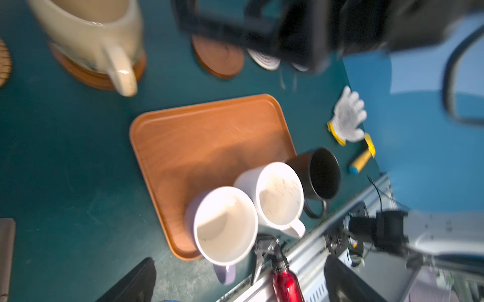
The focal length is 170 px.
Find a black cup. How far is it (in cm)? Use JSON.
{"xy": [315, 166], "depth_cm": 33.8}
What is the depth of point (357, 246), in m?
0.450
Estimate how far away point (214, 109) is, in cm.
31.7
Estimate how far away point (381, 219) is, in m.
0.373
